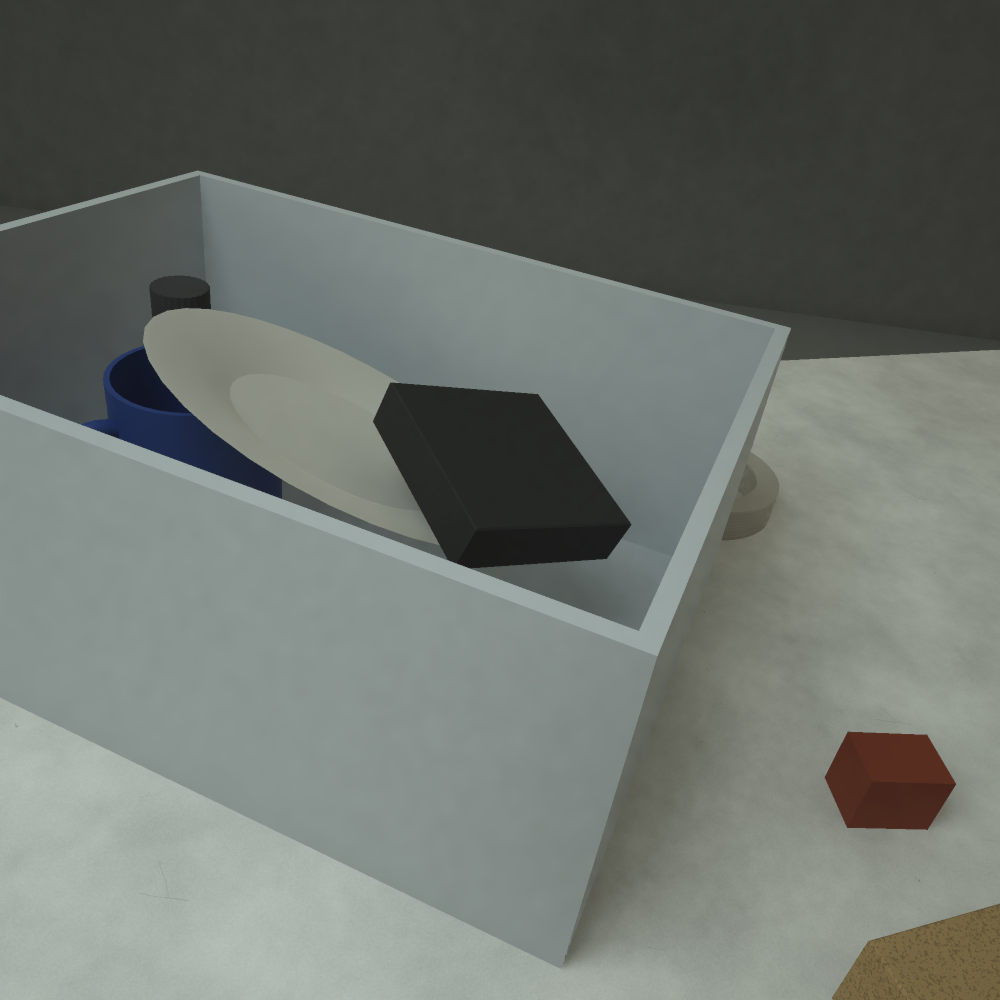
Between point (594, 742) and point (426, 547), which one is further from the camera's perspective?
point (426, 547)

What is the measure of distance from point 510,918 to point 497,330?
34.3 cm

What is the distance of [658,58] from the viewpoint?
246.9 centimetres

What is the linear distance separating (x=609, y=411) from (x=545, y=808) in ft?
0.98

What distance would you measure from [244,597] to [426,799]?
102 millimetres

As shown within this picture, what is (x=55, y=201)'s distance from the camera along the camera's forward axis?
8.990 feet

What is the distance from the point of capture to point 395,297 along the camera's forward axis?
580 millimetres

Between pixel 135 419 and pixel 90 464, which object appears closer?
pixel 90 464

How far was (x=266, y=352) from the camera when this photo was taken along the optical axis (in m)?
0.49

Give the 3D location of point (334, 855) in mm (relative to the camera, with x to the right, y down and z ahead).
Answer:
(-70, 151, 380)

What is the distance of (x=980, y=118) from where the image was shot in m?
2.53

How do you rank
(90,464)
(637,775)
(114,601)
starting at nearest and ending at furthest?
(90,464) < (114,601) < (637,775)

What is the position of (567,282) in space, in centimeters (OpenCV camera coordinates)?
(4.0, -12.8, 52.9)

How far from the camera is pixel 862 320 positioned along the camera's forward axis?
2866 millimetres

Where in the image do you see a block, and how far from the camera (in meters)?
[888,781], 0.412 meters

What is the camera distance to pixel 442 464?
0.38 m

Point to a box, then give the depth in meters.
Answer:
(497,477), 0.392 meters

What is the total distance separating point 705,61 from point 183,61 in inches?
57.27

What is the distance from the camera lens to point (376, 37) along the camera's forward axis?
246.3 centimetres
